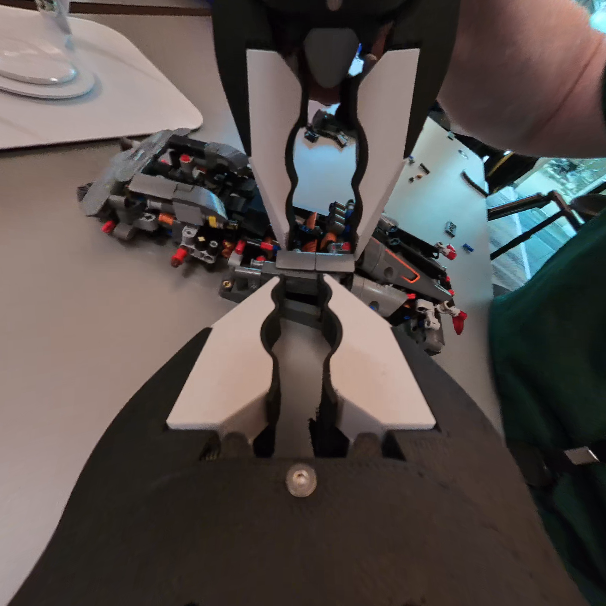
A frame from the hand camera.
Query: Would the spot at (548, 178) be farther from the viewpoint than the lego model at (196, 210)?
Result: Yes
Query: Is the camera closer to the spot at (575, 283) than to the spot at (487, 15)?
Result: No
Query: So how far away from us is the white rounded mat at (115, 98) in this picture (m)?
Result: ~0.225 m
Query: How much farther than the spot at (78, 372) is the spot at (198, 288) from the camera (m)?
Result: ~0.048 m
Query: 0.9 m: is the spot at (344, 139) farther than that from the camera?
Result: No
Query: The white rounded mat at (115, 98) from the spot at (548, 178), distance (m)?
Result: ~5.055 m
